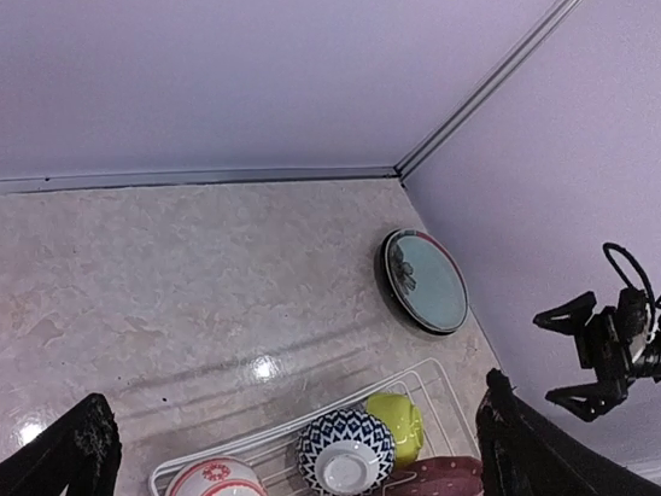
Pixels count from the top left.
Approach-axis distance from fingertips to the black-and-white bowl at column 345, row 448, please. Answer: 18 centimetres
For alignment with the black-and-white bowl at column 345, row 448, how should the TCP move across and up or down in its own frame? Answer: Right by 6 centimetres, down by 31 centimetres
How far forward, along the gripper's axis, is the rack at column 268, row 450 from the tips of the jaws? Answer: 22 centimetres
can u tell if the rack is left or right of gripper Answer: Left
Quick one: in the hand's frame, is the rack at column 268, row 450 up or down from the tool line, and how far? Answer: Down by 38 centimetres
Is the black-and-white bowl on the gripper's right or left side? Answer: Right
